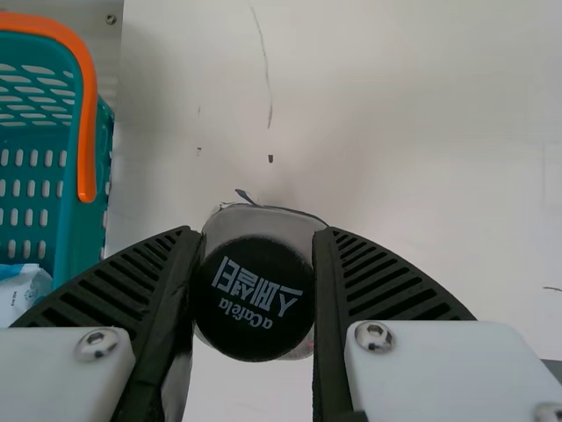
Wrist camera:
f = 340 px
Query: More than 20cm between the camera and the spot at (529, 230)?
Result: Yes
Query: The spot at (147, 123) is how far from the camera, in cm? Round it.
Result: 28cm
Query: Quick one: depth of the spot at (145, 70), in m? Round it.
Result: 0.28m
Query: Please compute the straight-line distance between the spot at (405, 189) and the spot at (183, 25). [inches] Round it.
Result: 9in
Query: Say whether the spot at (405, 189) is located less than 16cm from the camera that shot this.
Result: No
